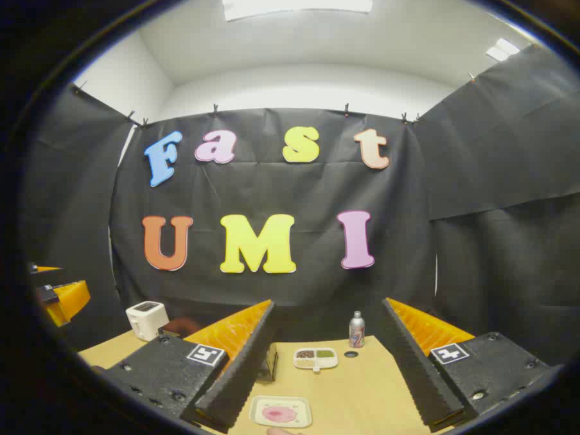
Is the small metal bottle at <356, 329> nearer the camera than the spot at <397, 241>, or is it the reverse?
the small metal bottle at <356, 329>
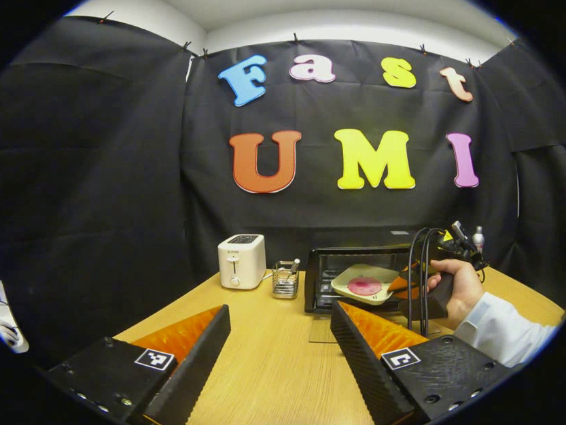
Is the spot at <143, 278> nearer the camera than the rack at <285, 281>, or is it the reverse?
the rack at <285, 281>
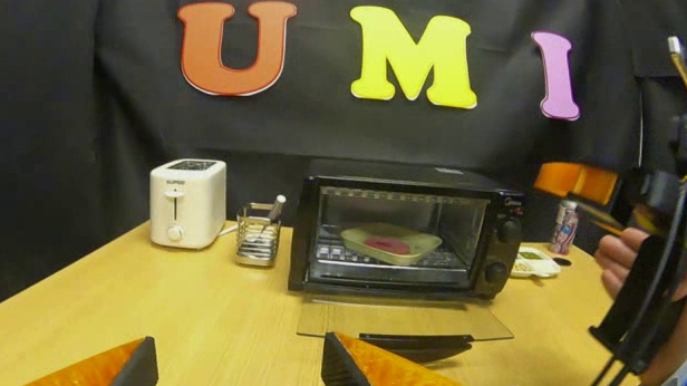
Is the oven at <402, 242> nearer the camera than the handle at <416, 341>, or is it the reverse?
the handle
